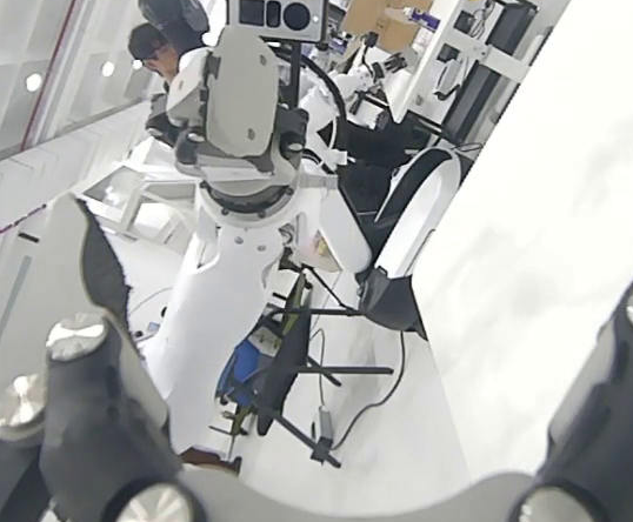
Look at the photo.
Need to know the nearer one: the point at (65, 21) or the point at (392, 80).
Answer: The point at (392, 80)
How far do you reckon the point at (31, 160) is from the point at (404, 334) (m)?
Answer: Approx. 4.47 meters
Which is farther from the spot the photo was taken from, the point at (438, 383) or the point at (31, 160)?
Answer: The point at (31, 160)
